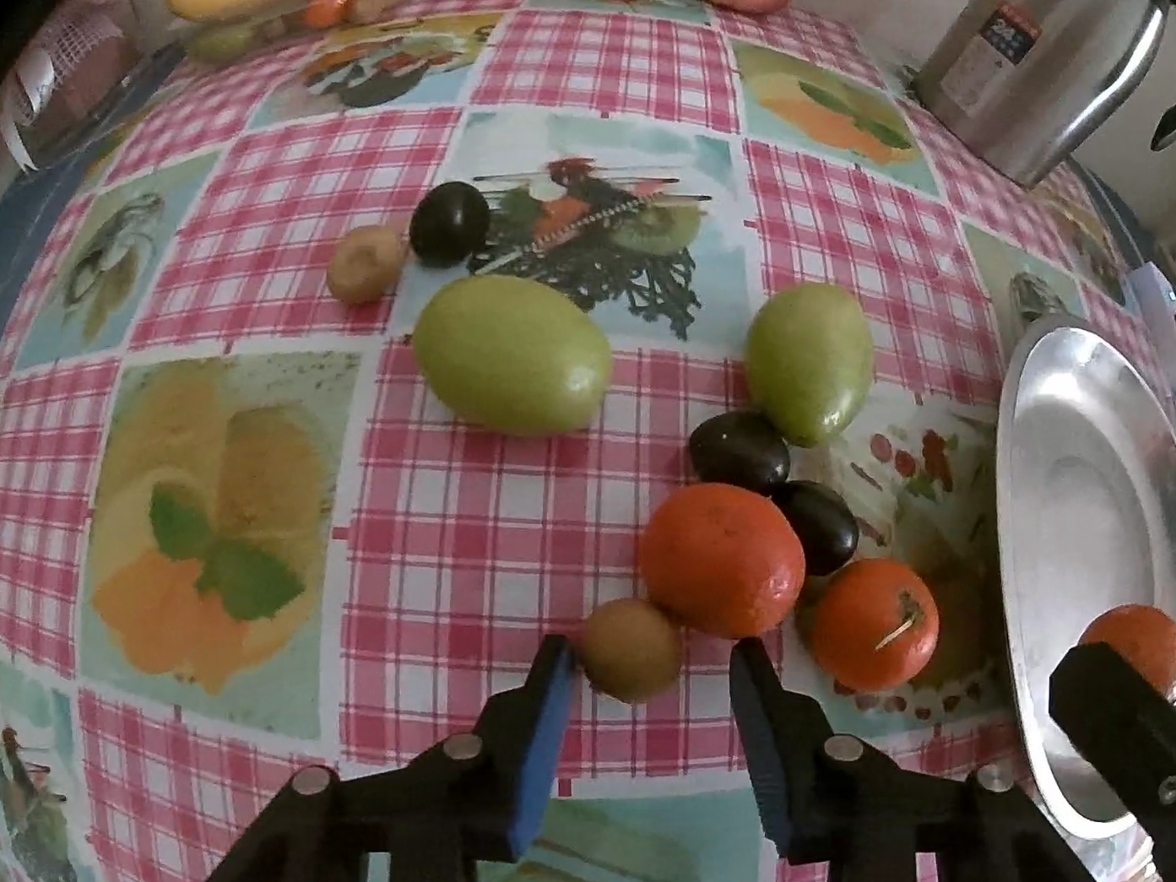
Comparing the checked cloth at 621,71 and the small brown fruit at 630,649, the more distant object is the checked cloth.
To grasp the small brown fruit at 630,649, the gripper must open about 2.5 cm.
